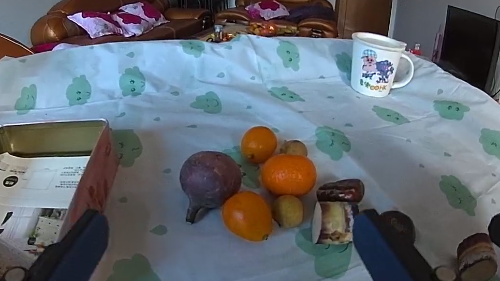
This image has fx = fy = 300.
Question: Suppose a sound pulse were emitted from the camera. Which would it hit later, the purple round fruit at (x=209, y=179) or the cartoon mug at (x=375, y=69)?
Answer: the cartoon mug

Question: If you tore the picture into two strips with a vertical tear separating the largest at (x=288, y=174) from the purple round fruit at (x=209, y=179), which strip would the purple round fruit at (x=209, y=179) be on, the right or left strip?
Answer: left

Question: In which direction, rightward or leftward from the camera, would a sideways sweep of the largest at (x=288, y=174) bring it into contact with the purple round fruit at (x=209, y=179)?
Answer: leftward

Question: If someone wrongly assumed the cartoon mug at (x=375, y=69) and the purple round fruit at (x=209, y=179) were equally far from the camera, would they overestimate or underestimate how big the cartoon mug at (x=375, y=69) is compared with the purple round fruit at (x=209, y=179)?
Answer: underestimate

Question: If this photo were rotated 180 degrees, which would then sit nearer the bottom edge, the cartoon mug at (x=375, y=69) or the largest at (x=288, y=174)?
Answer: the cartoon mug

